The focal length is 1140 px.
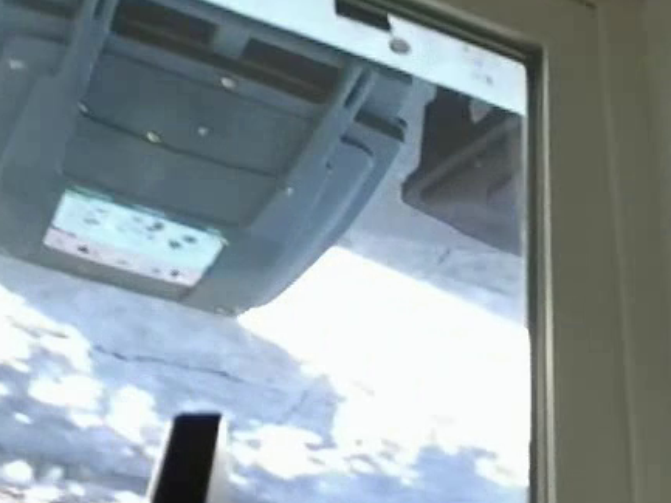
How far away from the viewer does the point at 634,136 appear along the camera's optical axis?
21.73 inches

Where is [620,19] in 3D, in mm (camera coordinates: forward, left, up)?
(596, -147, 120)

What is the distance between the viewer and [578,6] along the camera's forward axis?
0.594 metres

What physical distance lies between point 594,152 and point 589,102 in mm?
31

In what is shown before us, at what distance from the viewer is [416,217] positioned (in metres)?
0.535

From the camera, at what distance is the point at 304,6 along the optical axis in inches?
22.08

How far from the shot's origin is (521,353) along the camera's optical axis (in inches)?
20.03

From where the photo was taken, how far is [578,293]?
49.3 cm

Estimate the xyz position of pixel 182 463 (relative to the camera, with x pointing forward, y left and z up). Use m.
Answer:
(0.138, 0.019, -0.026)

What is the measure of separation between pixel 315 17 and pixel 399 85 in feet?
0.173

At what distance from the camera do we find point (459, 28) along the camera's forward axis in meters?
0.569

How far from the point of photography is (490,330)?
51.3cm

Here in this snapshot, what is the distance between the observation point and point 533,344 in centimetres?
48.6

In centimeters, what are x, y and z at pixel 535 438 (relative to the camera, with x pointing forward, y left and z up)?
(45.8, -8.1, -7.6)
